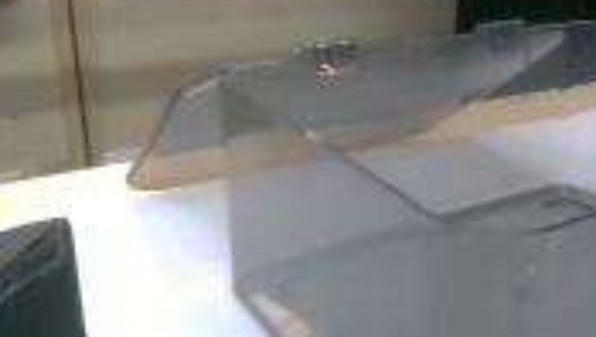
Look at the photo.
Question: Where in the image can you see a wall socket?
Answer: I can't answer that: there isn't a wall socket in the photo.

